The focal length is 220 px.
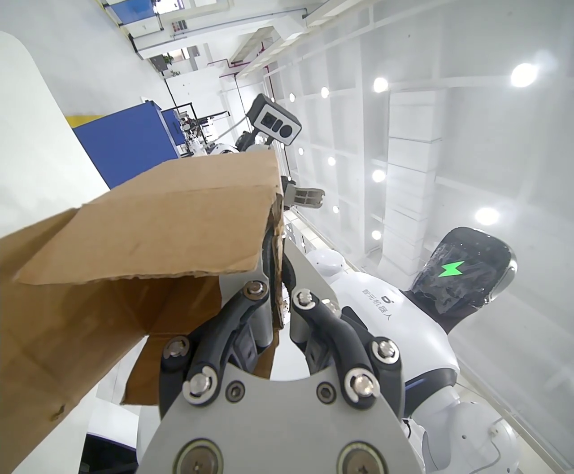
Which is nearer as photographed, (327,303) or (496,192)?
(327,303)

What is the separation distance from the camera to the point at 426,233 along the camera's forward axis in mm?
4588

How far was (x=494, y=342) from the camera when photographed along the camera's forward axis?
3773mm

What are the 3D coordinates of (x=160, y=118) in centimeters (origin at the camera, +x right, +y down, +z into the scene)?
(-72.7, -75.9, 127.3)

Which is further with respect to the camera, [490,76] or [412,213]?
[412,213]

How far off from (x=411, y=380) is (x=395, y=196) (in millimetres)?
5027

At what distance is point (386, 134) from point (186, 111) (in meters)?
4.205

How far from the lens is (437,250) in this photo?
1.766 ft

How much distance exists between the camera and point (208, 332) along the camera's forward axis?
77mm

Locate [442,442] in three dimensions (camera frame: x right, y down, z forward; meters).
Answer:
(0.269, 0.329, 0.318)

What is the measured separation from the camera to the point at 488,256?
1.452ft

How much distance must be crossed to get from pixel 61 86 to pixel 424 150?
197.25 inches

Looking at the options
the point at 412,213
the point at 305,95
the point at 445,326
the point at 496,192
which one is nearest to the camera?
the point at 445,326

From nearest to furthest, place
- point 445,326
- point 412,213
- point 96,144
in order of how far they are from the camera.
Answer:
point 445,326 < point 96,144 < point 412,213

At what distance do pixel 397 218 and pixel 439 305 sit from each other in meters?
4.897

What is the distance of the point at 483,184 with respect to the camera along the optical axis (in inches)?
130.57

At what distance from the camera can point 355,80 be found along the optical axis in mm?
4307

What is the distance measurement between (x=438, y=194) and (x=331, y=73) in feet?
11.713

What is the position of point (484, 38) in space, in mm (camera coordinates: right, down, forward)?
(2741, -2734, 2460)

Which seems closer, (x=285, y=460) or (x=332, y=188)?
(x=285, y=460)

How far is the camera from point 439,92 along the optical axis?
3.202 meters

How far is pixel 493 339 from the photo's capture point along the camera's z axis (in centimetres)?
377.0

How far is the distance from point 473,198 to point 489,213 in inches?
13.84
